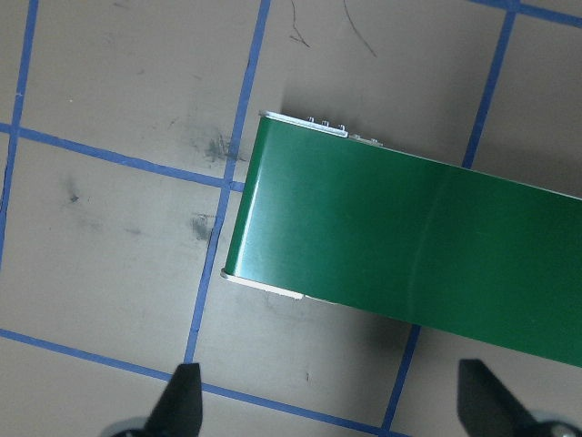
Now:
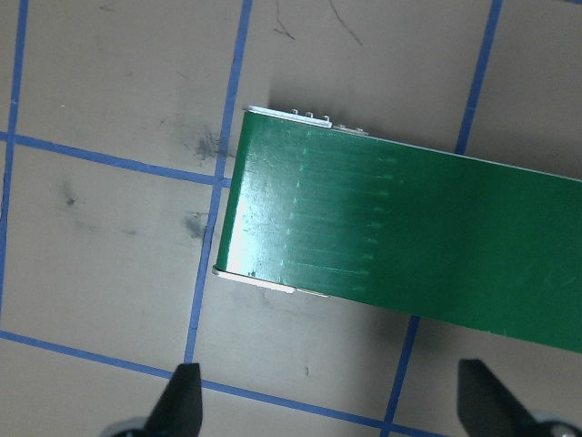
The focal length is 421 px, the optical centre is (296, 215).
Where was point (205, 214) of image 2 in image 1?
[212, 216]
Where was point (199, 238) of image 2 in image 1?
[205, 241]
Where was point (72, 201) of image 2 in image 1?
[75, 198]
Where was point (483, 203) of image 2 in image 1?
[491, 218]
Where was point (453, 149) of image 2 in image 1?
[460, 163]
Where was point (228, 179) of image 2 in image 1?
[238, 183]
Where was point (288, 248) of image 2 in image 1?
[298, 255]
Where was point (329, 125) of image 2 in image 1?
[345, 134]
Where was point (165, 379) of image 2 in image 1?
[164, 380]
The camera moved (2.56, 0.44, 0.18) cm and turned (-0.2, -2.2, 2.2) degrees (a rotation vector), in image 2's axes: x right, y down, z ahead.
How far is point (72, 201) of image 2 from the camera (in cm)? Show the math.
Same point in image 1: (75, 198)
Lens distortion: small
With the camera's turn undone = (75, 198) rotated by (0.2, 2.2, -2.2) degrees = (95, 205)
Parallax in x = 95 - 72 = 23 px
Pixels from centre = 95 - 296 = -201 px
Depth = (focal length * move right - pixels from centre * move ahead) / parallax = (421 * 2.56 - (-201) * 0.18) / 23 = (1077.76 - (-36.18)) / 23 = 1113.94 / 23 = 48.4 cm
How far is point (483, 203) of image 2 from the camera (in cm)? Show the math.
Same point in image 1: (491, 218)
Lens distortion: small
With the camera's turn undone = (491, 218) rotated by (0.2, 2.2, -2.2) degrees = (511, 209)
Parallax in x = 511 - 483 = 28 px
Pixels from centre = 511 - 296 = 215 px
Depth = (focal length * move right - pixels from centre * move ahead) / parallax = (421 * 2.56 - 215 * 0.18) / 28 = (1077.76 - 38.7) / 28 = 1039.06 / 28 = 37.1 cm
